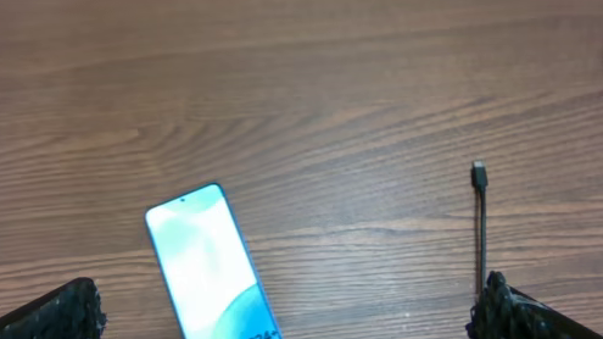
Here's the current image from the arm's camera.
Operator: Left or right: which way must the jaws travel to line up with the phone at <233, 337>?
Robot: Left.
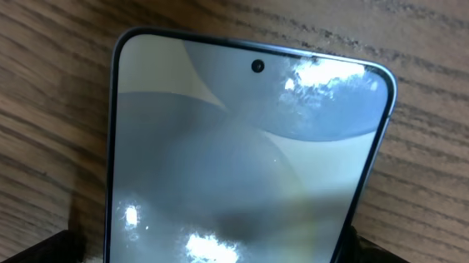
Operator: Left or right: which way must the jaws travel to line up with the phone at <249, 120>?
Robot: Right.
